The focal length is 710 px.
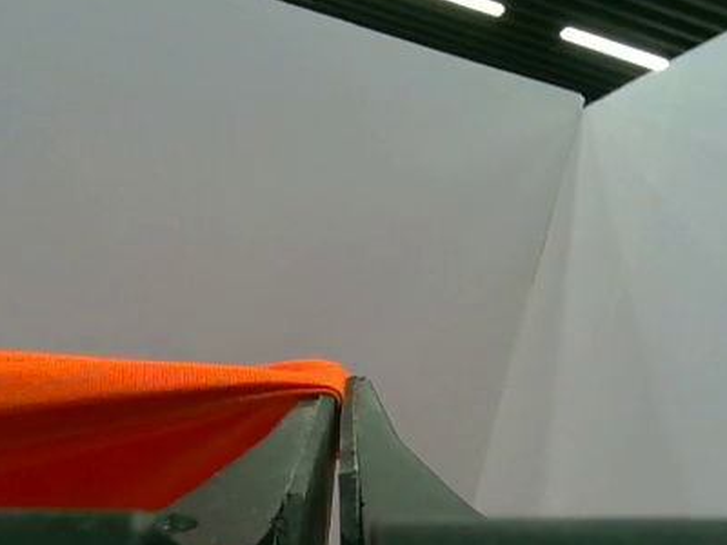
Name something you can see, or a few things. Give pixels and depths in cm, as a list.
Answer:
- orange cloth (8, 413): 14.4 cm

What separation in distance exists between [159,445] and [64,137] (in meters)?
0.80

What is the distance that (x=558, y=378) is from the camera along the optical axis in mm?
762

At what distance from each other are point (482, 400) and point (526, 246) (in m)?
0.21

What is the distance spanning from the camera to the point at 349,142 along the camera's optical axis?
88.7 cm

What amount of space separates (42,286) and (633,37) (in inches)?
103.74

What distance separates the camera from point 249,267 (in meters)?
0.88

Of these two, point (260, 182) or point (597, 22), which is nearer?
point (260, 182)

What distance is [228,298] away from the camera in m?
0.88

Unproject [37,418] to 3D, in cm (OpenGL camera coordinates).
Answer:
(-6.7, -3.0, -14.5)

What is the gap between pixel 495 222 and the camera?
90.8 cm

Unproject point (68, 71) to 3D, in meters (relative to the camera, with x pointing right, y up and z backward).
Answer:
(-0.347, 0.236, -0.852)

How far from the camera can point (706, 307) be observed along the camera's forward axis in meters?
0.54

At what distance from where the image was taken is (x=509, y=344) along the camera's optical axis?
0.91 m

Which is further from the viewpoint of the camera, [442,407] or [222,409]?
[442,407]

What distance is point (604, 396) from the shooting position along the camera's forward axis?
65.5 centimetres

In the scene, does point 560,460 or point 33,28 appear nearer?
point 560,460

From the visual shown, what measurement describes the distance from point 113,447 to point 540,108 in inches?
33.28
